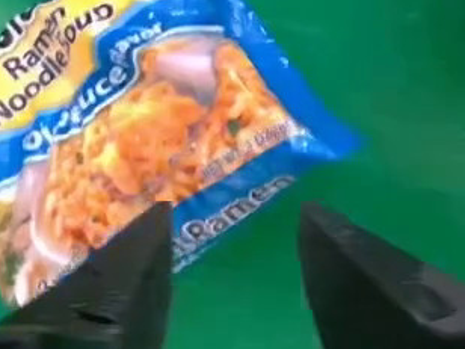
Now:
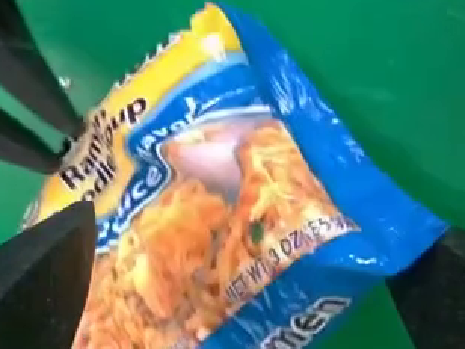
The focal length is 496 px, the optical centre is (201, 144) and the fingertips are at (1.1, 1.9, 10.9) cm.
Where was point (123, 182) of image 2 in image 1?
[77, 77]
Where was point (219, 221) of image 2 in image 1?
[196, 118]
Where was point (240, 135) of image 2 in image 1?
[210, 50]
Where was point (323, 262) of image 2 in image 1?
[290, 151]
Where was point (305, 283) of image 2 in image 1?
[270, 166]
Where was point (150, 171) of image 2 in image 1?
[112, 71]
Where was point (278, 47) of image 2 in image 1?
out of view
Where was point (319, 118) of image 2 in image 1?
[262, 42]
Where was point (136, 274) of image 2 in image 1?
[105, 159]
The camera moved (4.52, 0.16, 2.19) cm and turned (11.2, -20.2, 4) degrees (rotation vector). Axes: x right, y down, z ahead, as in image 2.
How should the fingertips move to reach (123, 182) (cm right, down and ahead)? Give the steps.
Match in image 1: (77, 77)
Lens distortion: small
Corrected for the turn = (77, 77) rotated by (-11.2, 20.2, -4) degrees = (254, 178)
Disparity in x = 254 - 123 = 131 px
Pixels from centre = 254 - 201 = 53 px
Depth = (focal length * move right - pixels from centre * move ahead) / disparity = (496 * 4.52 - 53 * 2.19) / 131 = (2241.92 - 116.07) / 131 = 2125.85 / 131 = 16.2 cm
Right of the camera = (x - centre x) * depth / focal length = (123 - 201) * 16.2 / 496 = -2.5 cm
Down from the camera = (y - centre y) * depth / focal length = (182 - 144) * 16.2 / 496 = 1.2 cm
From the fingertips = (right, down, depth) - fingertips = (-2.5, 1.2, 16.2) - (1.1, 1.9, 10.9) = (-3.6, -0.7, 5.3) cm
Between the fingers? no
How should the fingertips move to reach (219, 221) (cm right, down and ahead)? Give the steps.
Match in image 1: (196, 118)
Lens distortion: small
Corrected for the turn = (196, 118) rotated by (-11.2, 20.2, -4) degrees = (381, 212)
Disparity in x = 381 - 219 = 162 px
Pixels from centre = 381 - 201 = 180 px
Depth = (focal length * move right - pixels from centre * move ahead) / disparity = (496 * 4.52 - 180 * 2.19) / 162 = (2241.92 - 394.2) / 162 = 1847.72 / 162 = 11.4 cm
Right of the camera = (x - centre x) * depth / focal length = (219 - 201) * 11.4 / 496 = 0.4 cm
Down from the camera = (y - centre y) * depth / focal length = (221 - 144) * 11.4 / 496 = 1.8 cm
From the fingertips = (right, down, depth) - fingertips = (0.4, 1.8, 11.4) - (1.1, 1.9, 10.9) = (-0.7, -0.1, 0.5) cm
Between the fingers? yes
